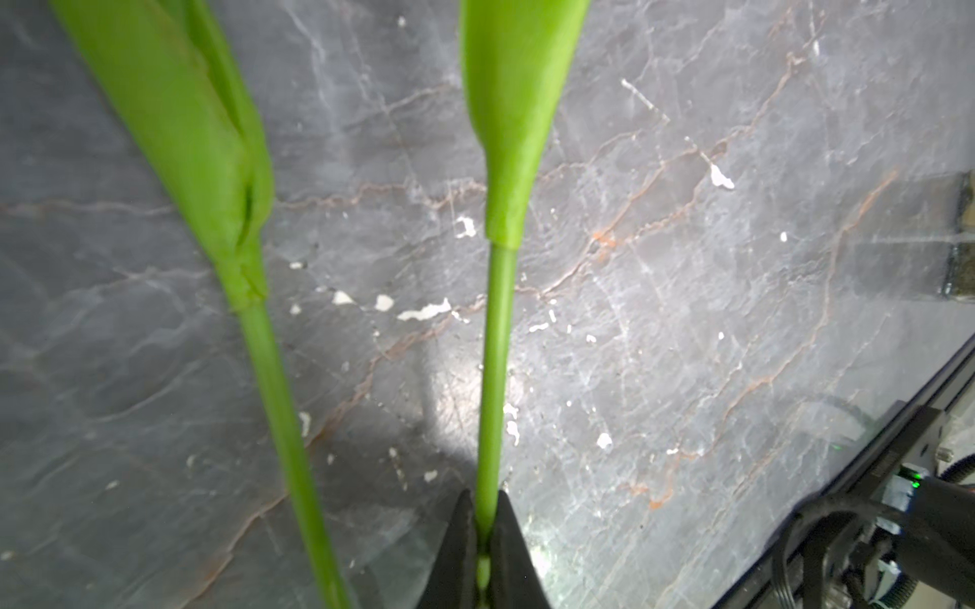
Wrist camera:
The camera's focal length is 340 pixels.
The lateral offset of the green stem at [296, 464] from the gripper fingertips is 4 cm to the left.
